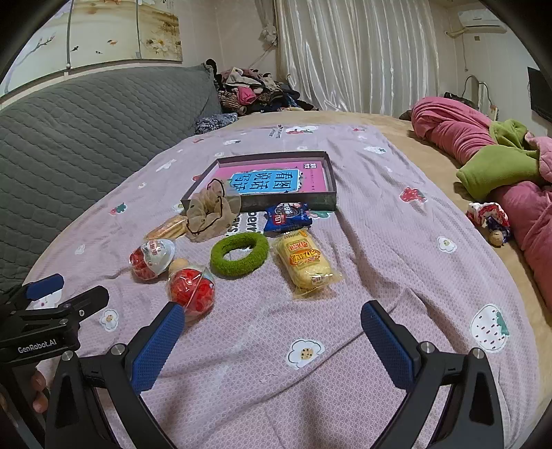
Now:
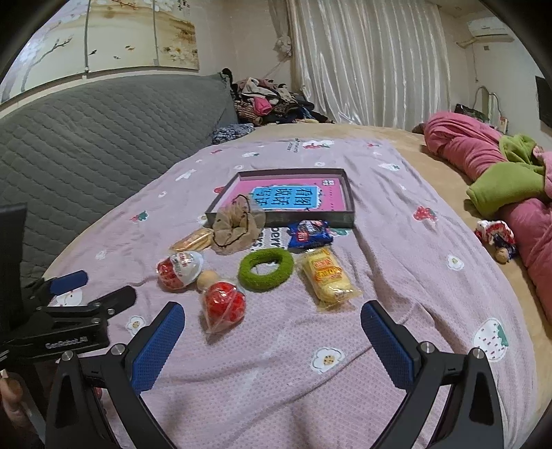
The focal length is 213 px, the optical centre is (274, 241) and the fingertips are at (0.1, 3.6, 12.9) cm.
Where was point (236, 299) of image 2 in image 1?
[202, 286]
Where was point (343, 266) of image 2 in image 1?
[322, 249]
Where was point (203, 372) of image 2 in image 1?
[170, 368]
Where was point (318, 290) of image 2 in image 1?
[294, 275]
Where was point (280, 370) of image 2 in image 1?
[251, 365]
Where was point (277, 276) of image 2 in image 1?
[249, 261]
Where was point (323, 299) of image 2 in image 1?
[299, 285]
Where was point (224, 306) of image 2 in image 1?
[189, 294]
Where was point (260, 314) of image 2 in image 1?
[231, 303]
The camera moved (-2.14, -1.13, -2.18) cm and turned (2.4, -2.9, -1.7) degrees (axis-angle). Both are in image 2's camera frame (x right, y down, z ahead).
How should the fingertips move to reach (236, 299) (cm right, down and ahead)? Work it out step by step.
Same point in image 1: (202, 286)
Lens distortion: too large to triangulate
Estimated depth ~ 21.4 cm
Right of the camera ~ -3.9 cm
Down from the camera ~ 6.0 cm
From the fingertips = (right, down, depth) - fingertips = (-3.9, 6.0, 21.4) - (0.1, 3.6, 12.9) = (-4.0, 2.4, 8.5) cm
Between the fingers? no
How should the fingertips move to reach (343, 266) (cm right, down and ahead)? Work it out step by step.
Same point in image 1: (322, 249)
Lens distortion: too large to triangulate
Estimated depth ~ 28.6 cm
Right of the camera ~ 9.7 cm
Down from the camera ~ 3.5 cm
From the fingertips = (right, down, depth) - fingertips = (9.7, 3.5, 28.6) - (0.1, 3.6, 12.9) = (9.6, -0.1, 15.7) cm
Between the fingers? no
